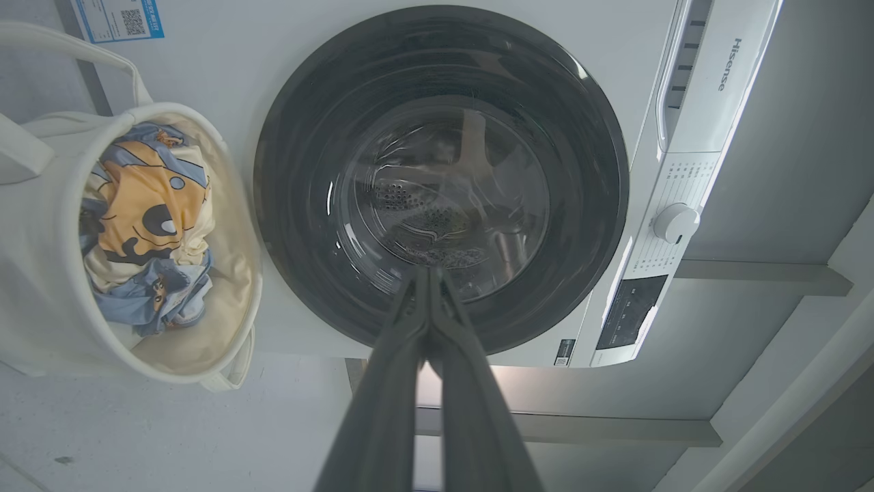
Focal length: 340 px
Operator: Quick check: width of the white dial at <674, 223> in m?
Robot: 0.062 m
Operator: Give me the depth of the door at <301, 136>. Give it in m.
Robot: 0.400 m
